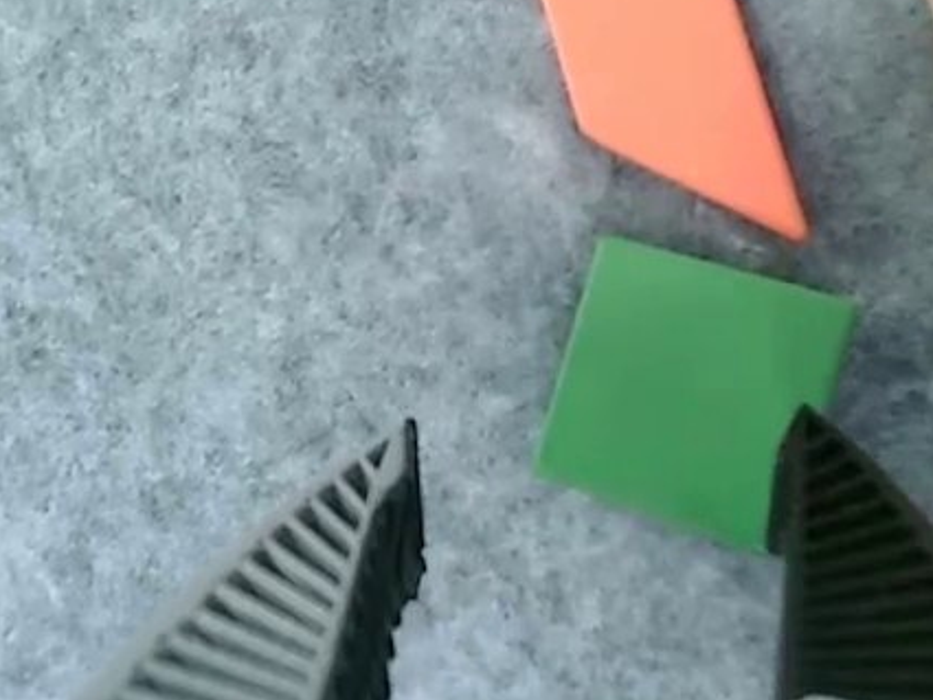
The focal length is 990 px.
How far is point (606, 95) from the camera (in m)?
0.139
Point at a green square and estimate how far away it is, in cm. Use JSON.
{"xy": [694, 356], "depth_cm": 13.4}
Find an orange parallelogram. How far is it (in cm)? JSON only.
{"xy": [657, 55], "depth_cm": 13.7}
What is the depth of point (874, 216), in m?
0.138
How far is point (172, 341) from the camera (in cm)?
16.7
